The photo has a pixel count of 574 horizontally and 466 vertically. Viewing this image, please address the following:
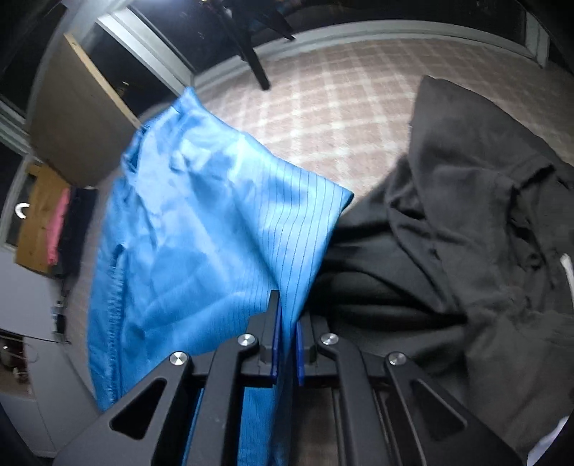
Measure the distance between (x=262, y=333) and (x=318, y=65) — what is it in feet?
1.17

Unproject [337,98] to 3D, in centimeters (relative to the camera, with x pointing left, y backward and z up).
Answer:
(-6.0, -21.8, 16.9)

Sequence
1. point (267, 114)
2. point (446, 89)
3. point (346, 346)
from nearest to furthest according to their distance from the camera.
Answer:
point (346, 346) → point (446, 89) → point (267, 114)

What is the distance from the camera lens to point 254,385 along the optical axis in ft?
0.21

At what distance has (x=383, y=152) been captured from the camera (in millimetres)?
174

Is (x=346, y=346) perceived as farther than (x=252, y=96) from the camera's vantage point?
No

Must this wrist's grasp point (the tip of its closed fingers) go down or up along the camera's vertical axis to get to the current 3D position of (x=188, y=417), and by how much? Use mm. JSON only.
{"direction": "down", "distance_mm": 22}

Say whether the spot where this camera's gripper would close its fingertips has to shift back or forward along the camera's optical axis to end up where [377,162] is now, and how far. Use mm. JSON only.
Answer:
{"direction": "forward", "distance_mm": 44}

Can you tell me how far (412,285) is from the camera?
0.12m

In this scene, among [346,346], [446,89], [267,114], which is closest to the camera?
[346,346]

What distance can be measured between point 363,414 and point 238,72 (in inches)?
19.44

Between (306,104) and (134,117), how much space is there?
371 millimetres

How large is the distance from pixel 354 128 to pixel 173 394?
23.9 cm

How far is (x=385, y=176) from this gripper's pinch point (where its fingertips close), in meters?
0.12

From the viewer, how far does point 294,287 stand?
10.6 cm

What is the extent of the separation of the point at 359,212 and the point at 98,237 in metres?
0.55

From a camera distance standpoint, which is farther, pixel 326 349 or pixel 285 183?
pixel 285 183

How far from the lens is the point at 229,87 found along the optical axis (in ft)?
1.07

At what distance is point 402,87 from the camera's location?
18.8 centimetres

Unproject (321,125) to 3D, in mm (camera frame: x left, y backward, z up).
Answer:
(-37, -212, 124)

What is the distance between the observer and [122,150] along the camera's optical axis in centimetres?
39.4

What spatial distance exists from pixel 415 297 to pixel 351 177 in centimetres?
11.1

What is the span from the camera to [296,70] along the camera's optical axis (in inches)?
10.67

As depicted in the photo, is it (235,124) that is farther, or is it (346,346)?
(235,124)

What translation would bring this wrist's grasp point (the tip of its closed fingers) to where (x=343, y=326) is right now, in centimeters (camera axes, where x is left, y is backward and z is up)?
(-3.8, -1.1, -2.2)

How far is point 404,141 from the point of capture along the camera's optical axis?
16.8 centimetres

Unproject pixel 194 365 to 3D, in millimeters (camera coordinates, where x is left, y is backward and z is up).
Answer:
(33, -65, -45)
